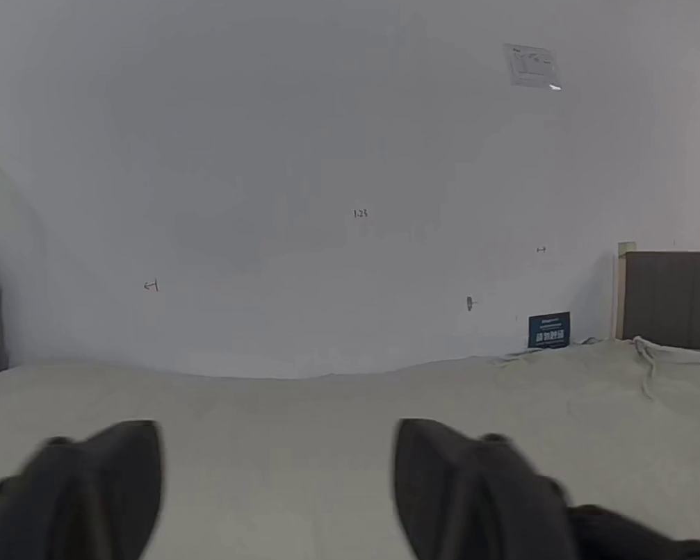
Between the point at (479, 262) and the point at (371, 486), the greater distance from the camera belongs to the point at (479, 262).
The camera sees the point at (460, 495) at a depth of 78 millimeters.
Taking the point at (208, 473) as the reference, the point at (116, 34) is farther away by 456 millimeters.
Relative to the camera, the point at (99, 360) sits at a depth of 1094 millimeters.
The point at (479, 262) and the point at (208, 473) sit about 978 millimeters from each other.
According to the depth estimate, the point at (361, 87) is 1129 millimeters from the camera.
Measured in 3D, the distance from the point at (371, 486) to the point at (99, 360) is 1010 millimeters.
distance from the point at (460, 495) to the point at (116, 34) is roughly 1521 millimeters
